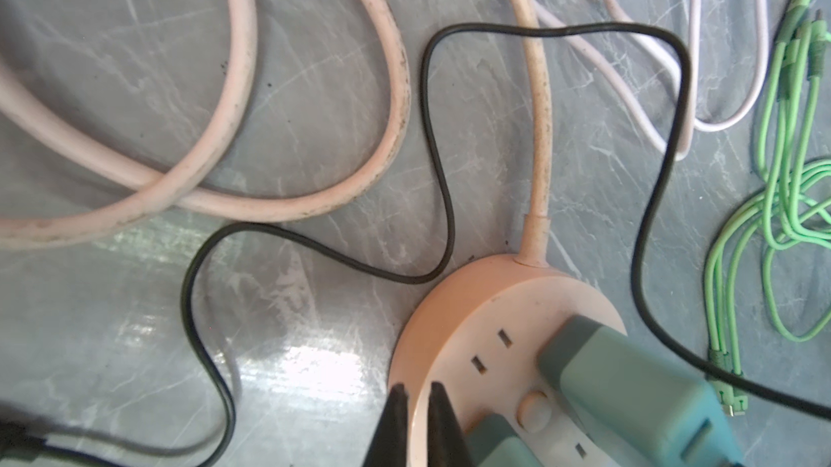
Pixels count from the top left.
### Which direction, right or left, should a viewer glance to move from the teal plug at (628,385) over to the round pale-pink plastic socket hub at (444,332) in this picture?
left

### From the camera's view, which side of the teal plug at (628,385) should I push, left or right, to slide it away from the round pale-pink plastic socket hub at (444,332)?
left

